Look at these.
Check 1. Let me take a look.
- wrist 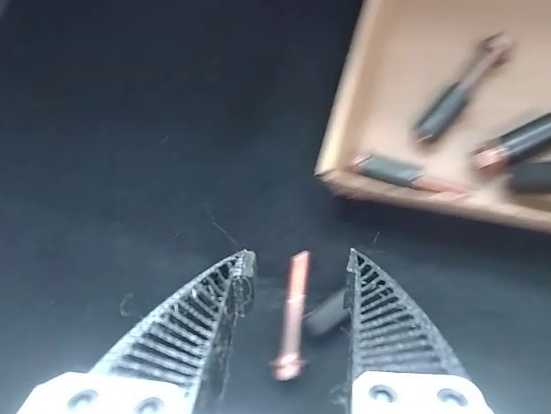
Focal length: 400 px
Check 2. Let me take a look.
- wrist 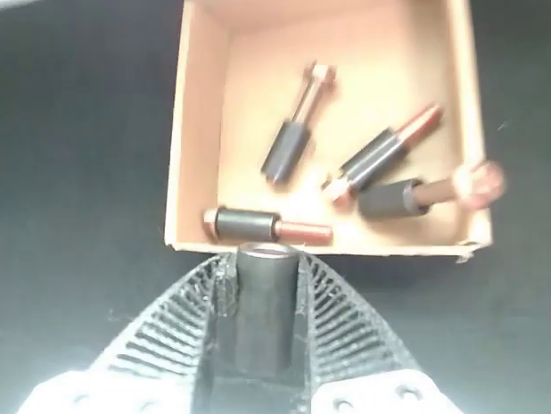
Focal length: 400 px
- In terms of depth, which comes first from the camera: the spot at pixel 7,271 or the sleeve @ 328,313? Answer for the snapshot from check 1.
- The sleeve @ 328,313.
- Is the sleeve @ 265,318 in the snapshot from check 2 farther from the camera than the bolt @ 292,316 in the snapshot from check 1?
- No.
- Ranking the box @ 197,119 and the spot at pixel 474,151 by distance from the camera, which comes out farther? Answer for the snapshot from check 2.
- The box @ 197,119.
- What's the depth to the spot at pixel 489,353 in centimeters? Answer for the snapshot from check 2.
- 18.7 cm.
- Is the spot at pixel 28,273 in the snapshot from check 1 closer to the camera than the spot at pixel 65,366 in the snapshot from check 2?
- No.
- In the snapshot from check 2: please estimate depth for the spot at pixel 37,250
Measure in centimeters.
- 30.5 cm.
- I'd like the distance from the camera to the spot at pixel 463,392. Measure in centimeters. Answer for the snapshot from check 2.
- 18.9 cm.
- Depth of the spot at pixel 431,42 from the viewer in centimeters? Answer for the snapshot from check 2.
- 21.4 cm.
